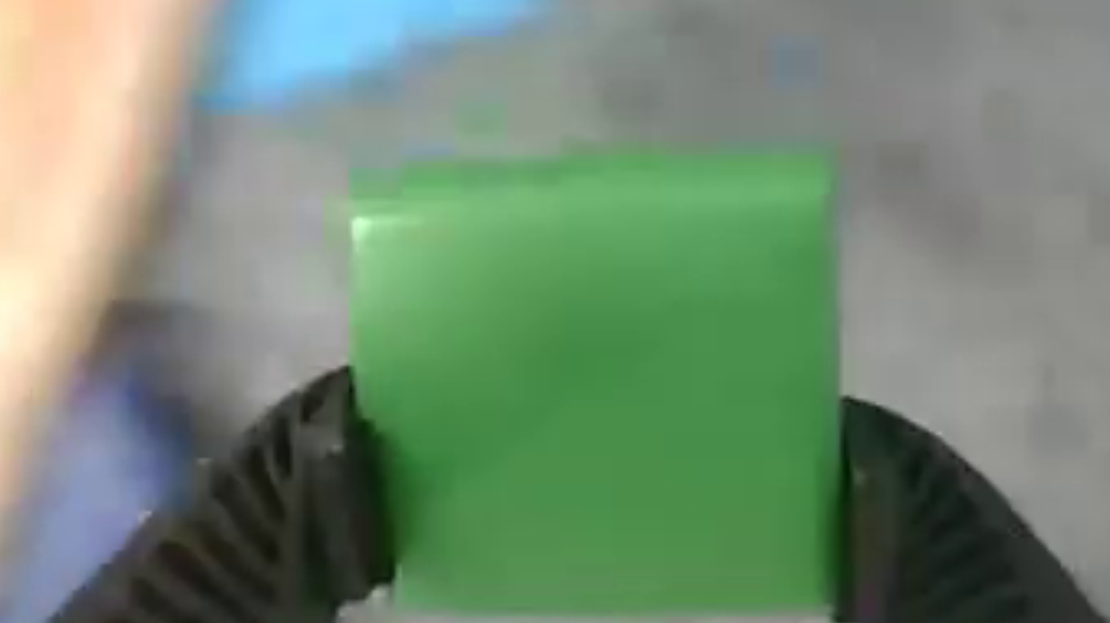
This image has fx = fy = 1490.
The width of the green square is 37 millimetres.
The distance from the camera to the green square is 116 millimetres.
